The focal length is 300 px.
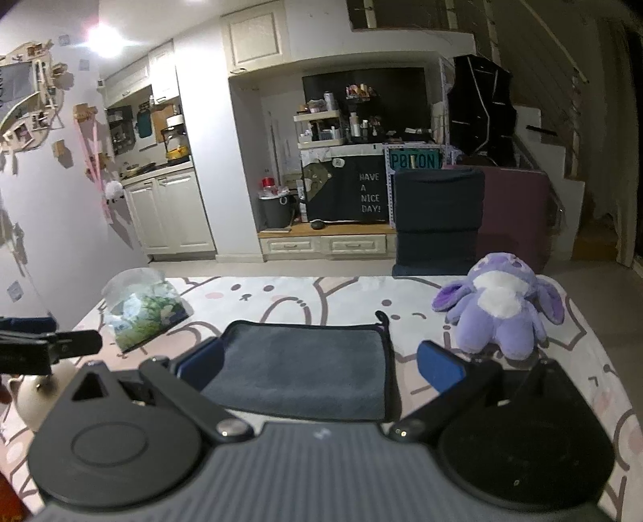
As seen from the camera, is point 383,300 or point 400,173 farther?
point 400,173

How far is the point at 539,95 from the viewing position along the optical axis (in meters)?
1.350

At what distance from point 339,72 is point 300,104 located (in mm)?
420

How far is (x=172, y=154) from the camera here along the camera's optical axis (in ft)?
7.031

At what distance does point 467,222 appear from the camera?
1.142 m

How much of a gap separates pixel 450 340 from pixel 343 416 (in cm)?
22.4

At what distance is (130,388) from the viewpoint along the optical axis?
0.077 metres

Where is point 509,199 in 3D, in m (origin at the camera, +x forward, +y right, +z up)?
(1.556, 1.166, 0.454)

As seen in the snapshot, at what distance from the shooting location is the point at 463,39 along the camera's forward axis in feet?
4.210

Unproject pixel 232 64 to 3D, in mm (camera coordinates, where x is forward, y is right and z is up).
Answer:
(1647, -617, 1448)

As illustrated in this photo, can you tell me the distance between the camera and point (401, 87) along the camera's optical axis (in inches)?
76.05

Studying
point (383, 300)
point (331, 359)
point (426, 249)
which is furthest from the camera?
point (426, 249)

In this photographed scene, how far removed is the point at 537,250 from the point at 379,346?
1.896 meters

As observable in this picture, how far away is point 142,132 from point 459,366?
3.483 metres

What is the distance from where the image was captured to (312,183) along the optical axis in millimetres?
2153

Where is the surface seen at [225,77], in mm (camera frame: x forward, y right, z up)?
(1710, -681, 1378)

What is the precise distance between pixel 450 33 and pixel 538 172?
41.31 inches

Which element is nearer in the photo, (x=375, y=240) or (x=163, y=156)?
(x=375, y=240)

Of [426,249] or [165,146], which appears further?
[165,146]

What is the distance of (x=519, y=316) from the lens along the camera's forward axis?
38.4 cm

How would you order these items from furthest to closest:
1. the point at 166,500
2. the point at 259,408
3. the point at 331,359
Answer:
the point at 331,359
the point at 259,408
the point at 166,500

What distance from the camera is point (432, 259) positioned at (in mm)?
1252

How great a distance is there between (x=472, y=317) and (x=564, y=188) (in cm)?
207.5
